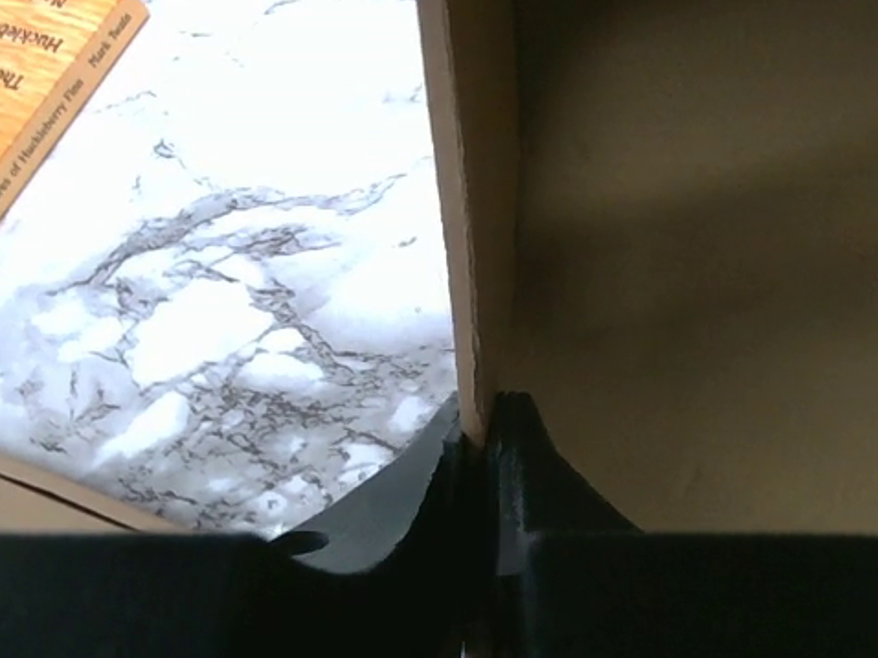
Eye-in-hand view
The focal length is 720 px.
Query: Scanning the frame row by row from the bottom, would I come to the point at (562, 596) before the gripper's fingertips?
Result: yes
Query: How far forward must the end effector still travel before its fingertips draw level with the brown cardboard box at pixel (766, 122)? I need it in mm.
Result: 70 millimetres
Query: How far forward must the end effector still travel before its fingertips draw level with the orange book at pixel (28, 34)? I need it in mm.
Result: 242 millimetres
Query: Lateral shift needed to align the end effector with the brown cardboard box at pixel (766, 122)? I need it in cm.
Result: right: 6.8 centimetres
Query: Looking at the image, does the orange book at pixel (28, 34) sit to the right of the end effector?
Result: no
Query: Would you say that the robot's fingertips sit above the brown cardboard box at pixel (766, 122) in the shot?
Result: no
